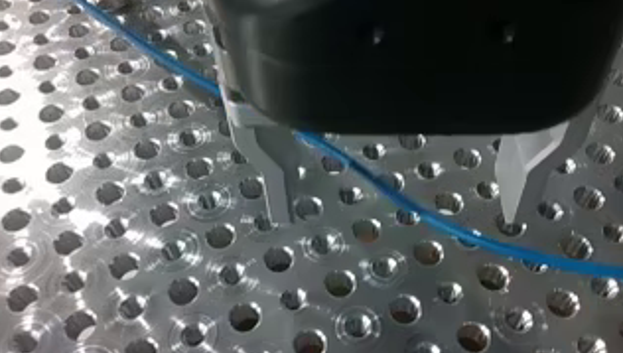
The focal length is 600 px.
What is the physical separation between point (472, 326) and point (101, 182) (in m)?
0.125

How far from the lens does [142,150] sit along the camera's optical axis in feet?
0.689

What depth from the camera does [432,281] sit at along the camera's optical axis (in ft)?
0.566

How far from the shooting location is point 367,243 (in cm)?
18.1

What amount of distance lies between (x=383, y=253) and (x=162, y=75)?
0.111 metres

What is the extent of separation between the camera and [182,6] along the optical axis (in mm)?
256

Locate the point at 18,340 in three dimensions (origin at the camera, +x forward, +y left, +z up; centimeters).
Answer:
(17.0, 7.9, -4.5)

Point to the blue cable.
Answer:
(424, 217)

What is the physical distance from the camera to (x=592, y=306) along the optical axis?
0.165 meters

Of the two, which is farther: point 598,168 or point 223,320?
point 598,168

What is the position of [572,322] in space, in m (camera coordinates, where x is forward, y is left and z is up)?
(0.162, -0.073, -0.041)

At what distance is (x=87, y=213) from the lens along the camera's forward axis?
194 mm

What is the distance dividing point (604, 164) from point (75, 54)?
0.198 m

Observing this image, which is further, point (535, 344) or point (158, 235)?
point (158, 235)

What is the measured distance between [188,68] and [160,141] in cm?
3.4

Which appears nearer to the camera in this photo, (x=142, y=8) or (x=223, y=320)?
(x=223, y=320)

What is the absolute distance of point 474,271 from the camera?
6.84 inches

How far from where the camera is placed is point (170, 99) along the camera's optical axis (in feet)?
0.730
